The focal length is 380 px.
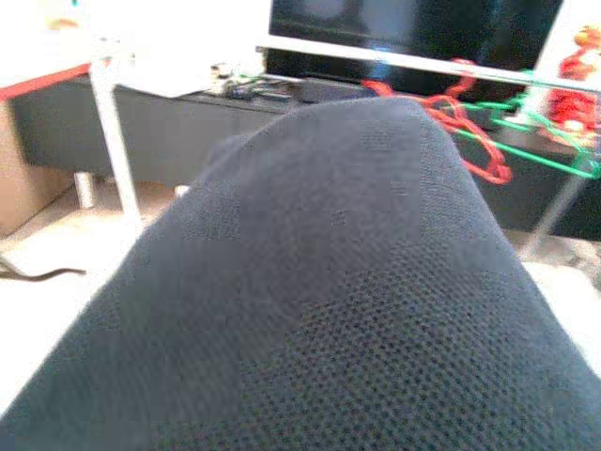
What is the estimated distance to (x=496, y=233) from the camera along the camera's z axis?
0.069 metres

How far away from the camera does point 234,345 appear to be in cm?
6.1

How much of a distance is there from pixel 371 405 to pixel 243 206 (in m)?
0.038

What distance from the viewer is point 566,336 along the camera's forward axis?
0.072 metres

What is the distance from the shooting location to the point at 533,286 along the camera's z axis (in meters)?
0.068

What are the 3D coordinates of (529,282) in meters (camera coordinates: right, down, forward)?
(0.041, 0.011, 0.067)

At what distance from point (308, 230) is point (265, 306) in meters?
0.013

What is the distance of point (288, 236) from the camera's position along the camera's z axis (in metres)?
0.060

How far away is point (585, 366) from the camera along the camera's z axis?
0.228ft

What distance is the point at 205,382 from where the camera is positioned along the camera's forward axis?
0.067 metres

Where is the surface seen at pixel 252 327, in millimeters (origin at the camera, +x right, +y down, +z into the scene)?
(-8, 17, 61)

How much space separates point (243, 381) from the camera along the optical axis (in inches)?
2.35

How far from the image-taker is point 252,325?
60mm

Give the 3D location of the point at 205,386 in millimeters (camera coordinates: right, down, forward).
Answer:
(-17, 29, 67)
